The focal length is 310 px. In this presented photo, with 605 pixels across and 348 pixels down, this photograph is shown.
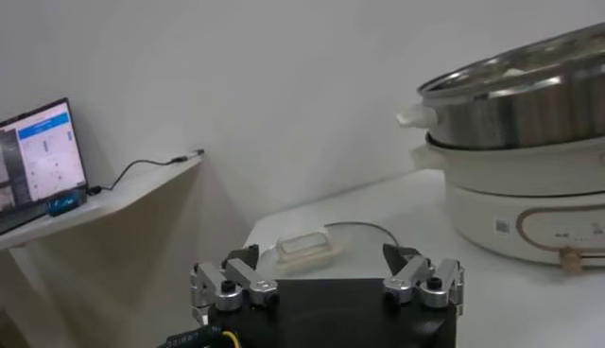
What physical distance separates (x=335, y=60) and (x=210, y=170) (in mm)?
412

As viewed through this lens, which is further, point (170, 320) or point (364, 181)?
point (170, 320)

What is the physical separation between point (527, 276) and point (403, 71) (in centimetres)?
49.5

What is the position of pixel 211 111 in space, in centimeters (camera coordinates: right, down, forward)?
(-23.1, -16.1, 75.9)

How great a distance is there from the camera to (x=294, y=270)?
0.506m

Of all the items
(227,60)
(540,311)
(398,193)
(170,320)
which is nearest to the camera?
(540,311)

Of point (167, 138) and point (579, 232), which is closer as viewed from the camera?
point (579, 232)

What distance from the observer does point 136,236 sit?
880mm

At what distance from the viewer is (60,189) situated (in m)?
0.773

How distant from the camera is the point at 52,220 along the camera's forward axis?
1.679 feet

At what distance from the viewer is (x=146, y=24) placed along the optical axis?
2.341 ft

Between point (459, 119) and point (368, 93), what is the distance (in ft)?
1.303

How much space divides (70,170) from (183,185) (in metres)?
0.274

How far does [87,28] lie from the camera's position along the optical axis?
0.729 m

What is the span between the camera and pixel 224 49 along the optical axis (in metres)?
0.715

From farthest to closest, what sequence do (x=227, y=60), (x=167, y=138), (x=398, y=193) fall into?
1. (x=167, y=138)
2. (x=227, y=60)
3. (x=398, y=193)

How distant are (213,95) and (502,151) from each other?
2.072 ft

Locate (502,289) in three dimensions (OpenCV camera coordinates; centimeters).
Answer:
(21.6, 12.3, 33.7)

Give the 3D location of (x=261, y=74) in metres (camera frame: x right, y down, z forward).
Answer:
(-0.103, -0.239, 0.723)

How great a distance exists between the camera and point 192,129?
77.7 centimetres

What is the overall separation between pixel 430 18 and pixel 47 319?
1.201 m

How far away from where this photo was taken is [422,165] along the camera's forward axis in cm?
41.6

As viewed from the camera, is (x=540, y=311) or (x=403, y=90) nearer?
(x=540, y=311)
